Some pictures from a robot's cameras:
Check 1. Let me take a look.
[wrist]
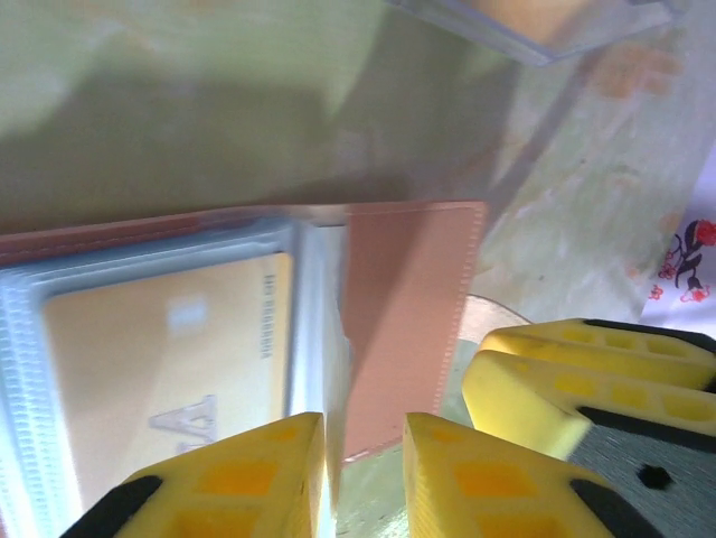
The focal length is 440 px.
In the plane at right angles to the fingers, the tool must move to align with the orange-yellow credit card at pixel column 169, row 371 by 1.8 inches left and 0.1 inches up.
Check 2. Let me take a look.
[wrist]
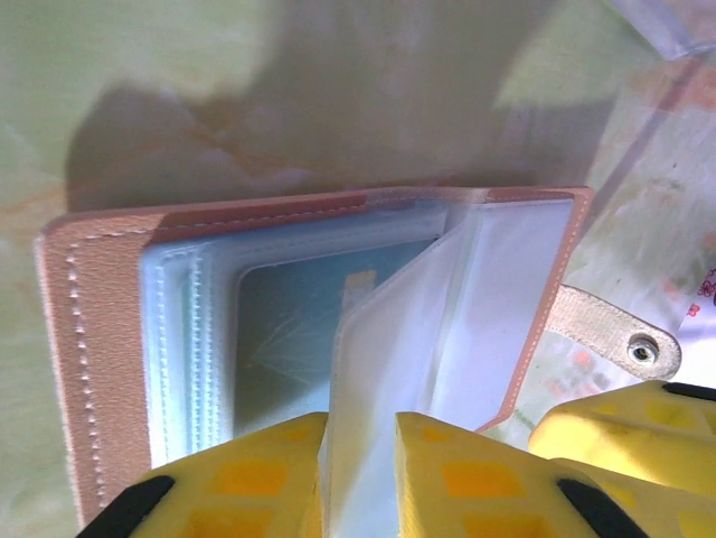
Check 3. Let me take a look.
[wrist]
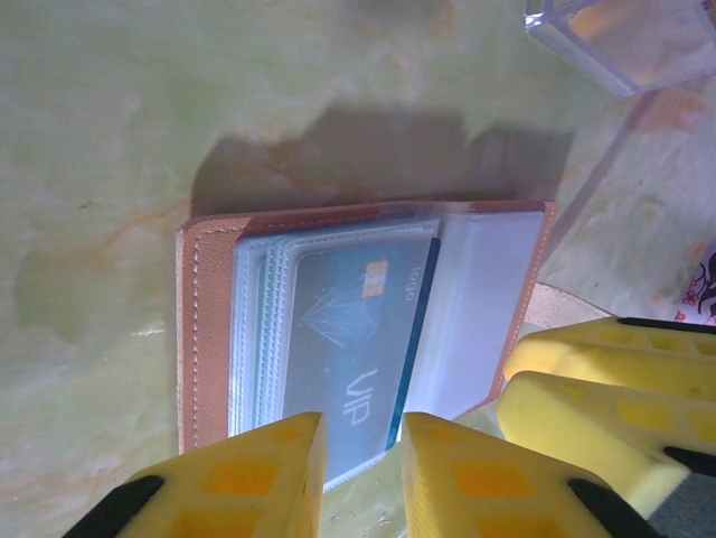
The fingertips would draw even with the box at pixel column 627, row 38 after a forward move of 5.8 inches.
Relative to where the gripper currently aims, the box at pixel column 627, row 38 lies 4.4 inches right and 2.7 inches up.
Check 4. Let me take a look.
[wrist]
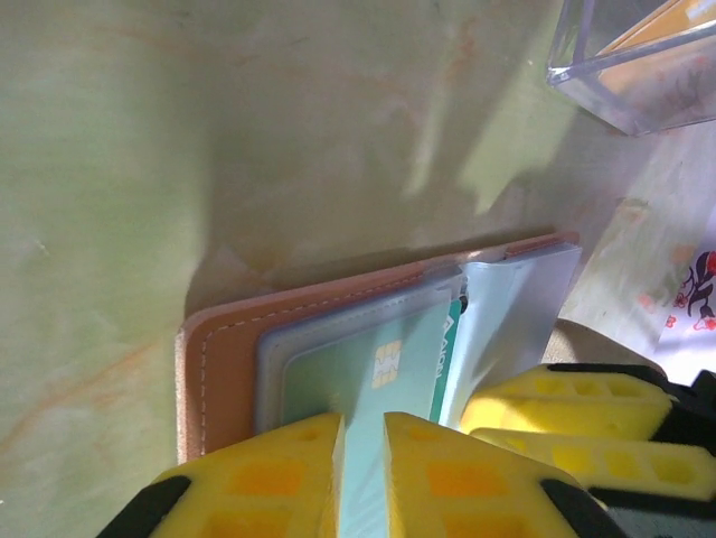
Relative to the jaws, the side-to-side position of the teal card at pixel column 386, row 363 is 0.2 inches right.
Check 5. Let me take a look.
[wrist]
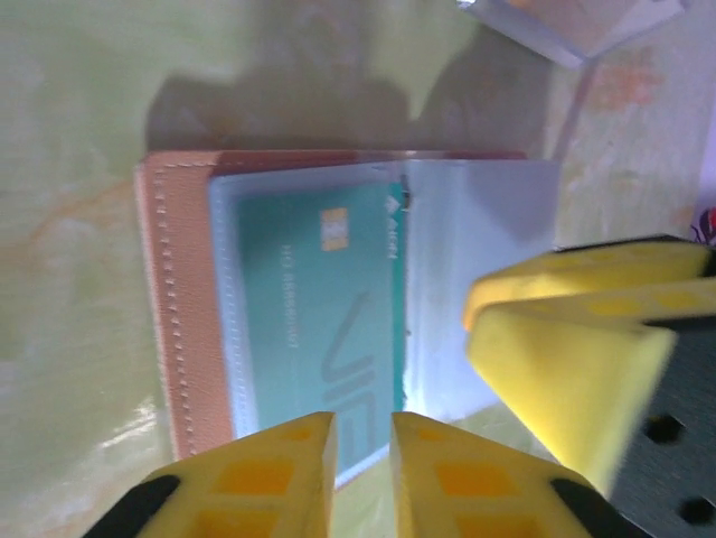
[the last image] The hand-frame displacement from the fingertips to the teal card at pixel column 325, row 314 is 0.4 inches left, 0.2 inches up and 1.1 inches forward.
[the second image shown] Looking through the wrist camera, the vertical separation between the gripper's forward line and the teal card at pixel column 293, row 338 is 0.7 inches up.
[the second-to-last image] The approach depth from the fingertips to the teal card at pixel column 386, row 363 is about 0.3 inches.
